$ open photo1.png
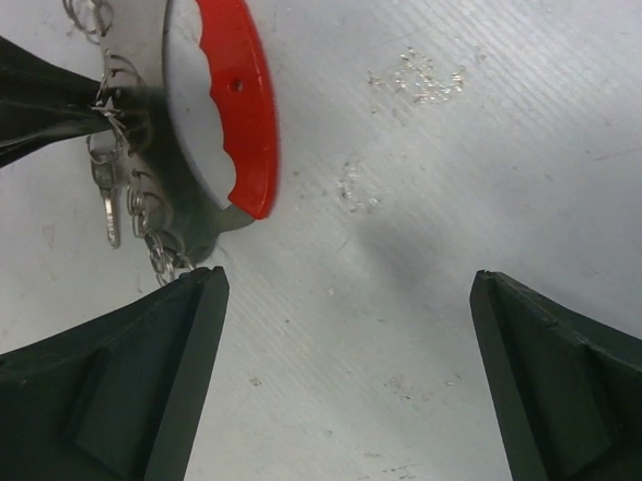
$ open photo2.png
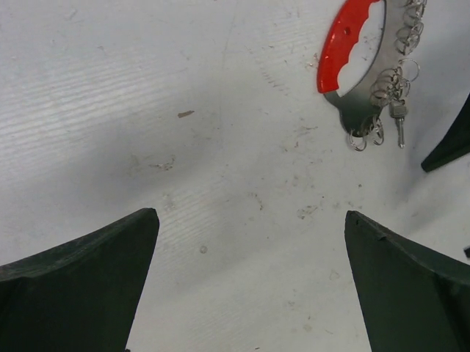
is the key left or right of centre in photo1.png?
Left.
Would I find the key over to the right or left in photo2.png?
Right.
